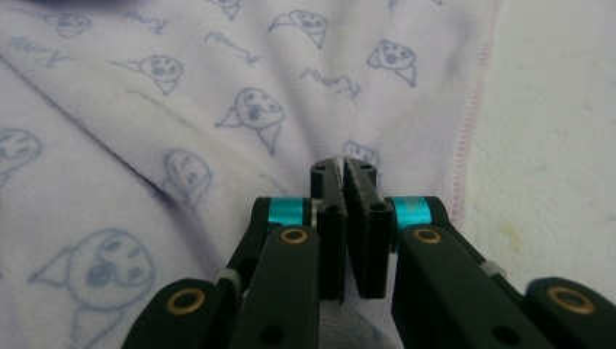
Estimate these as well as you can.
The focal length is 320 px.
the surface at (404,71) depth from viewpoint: 14.2 centimetres
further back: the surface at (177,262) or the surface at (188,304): the surface at (177,262)
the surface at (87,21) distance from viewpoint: 16.3 centimetres
